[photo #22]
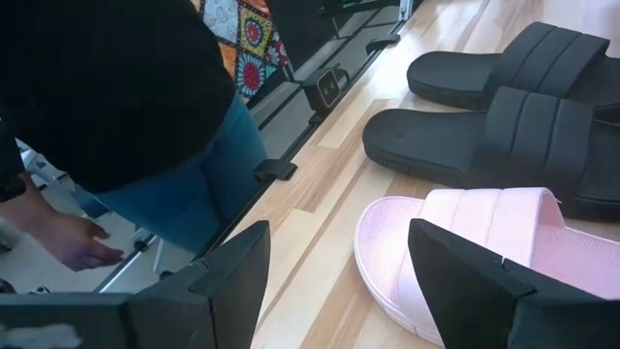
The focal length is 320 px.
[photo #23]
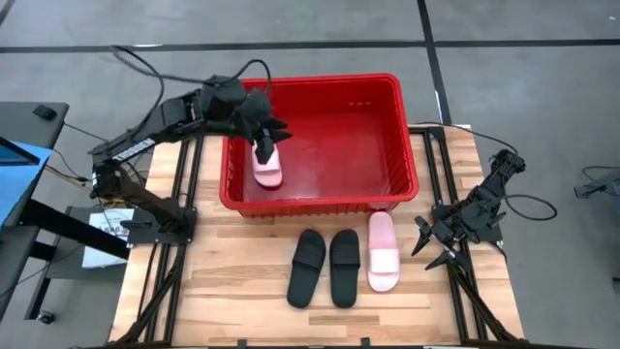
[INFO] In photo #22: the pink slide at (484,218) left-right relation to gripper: right
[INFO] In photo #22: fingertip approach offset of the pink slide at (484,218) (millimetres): 76
